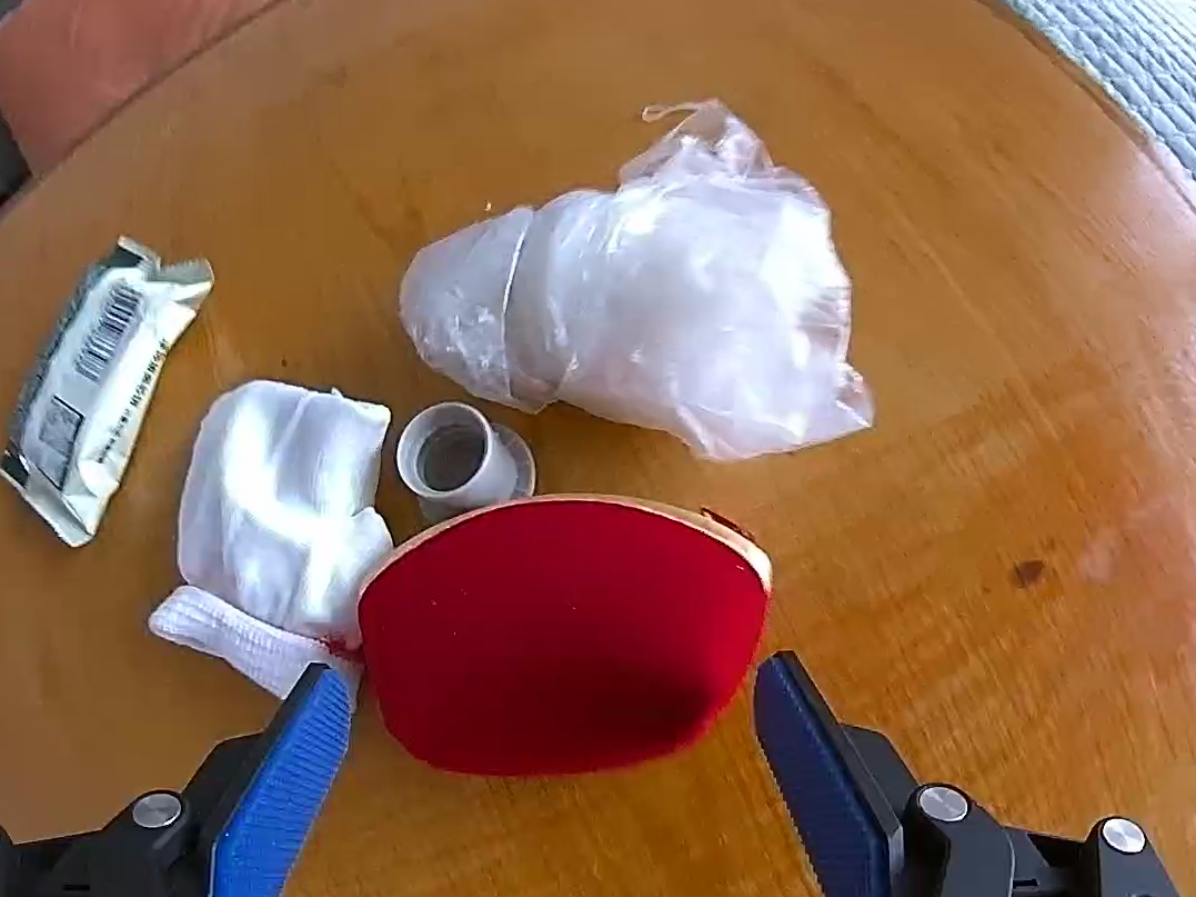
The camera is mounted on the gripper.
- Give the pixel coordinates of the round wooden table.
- <997, 693>
